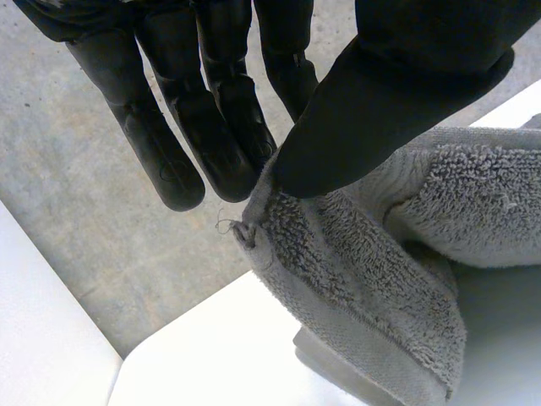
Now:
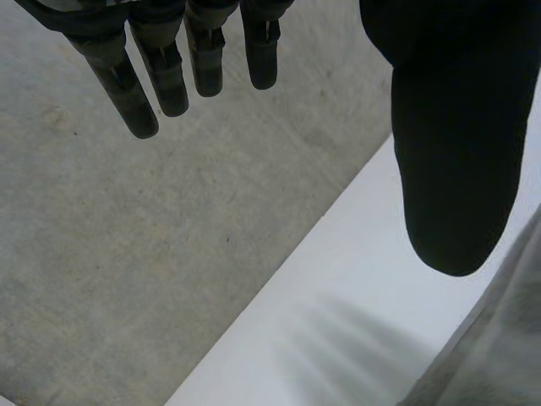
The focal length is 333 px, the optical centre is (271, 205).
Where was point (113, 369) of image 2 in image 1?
[137, 285]
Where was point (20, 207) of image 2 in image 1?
[106, 144]
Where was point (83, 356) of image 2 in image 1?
[118, 268]
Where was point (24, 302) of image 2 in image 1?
[89, 214]
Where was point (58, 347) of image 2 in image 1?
[103, 255]
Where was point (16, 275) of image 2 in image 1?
[90, 193]
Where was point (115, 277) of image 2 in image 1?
[158, 216]
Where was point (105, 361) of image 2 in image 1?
[133, 277]
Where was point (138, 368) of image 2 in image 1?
[155, 290]
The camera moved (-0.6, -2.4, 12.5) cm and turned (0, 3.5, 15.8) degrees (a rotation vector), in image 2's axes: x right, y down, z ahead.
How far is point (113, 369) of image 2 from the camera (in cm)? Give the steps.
In image 1: (137, 285)
Lens distortion: small
Corrected for the turn = (137, 285) rotated by (0, -3.5, -15.8) degrees = (141, 324)
Disparity in y = 324 - 369 = -45 px
Pixels from centre = 324 - 205 = 119 px
Depth = (focal length × move down - pixels from centre × move ahead) / disparity = (333 × (-2.4) - 119 × 12.5) / (-45) = (-799.2 - 1487.5) / (-45) = -2286.7 / (-45) = 50.8 cm
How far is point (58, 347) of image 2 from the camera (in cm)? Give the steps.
In image 1: (103, 255)
Lens distortion: small
Corrected for the turn = (103, 255) rotated by (0, -3.5, -15.8) degrees = (98, 305)
Disparity in y = 305 - 347 = -42 px
Pixels from centre = 305 - 205 = 100 px
Depth = (focal length × move down - pixels from centre × move ahead) / disparity = (333 × (-2.4) - 100 × 12.5) / (-42) = (-799.2 - 1250) / (-42) = -2049.2 / (-42) = 48.8 cm
